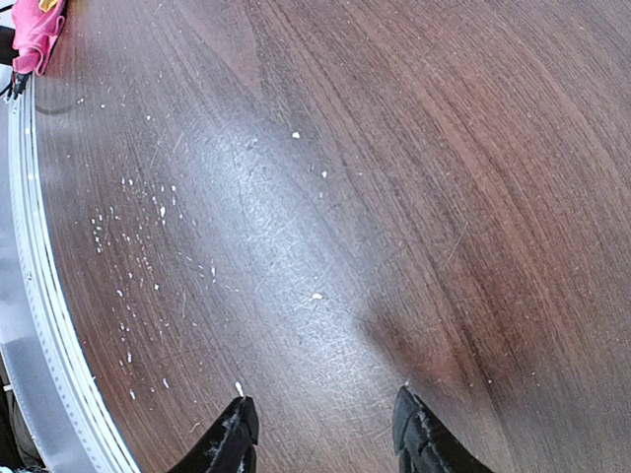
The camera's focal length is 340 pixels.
So how far away from us is the point at (454, 355) in this picture, in mm? Tell me briefly. Answer: That's 110 mm.
how far is the point at (242, 92) from the point at (300, 43) in real life
(Unit: mm) Tell me briefly. Answer: ~36 mm
I want to know how far the point at (242, 92) is from the camera. (Unit: mm) Tell me briefly. Answer: Somewhere near 147 mm.
Depth of the point at (277, 148) from the viewer, in mm? Tell me briefly. Answer: It's about 139 mm away.
Distance of the point at (379, 200) from the lens, in mm? Tell me briefly. Answer: Around 121 mm.
How far is the point at (379, 200) from the point at (454, 355), in mm? Tell me briefly. Answer: roughly 64 mm
depth of the point at (300, 43) relative to the point at (533, 41), how much more
(Unit: mm) Tell me briefly. Answer: by 41 mm
Find the depth of the point at (486, 156). (Unit: mm) Tell me briefly. Answer: 104 mm from the camera.
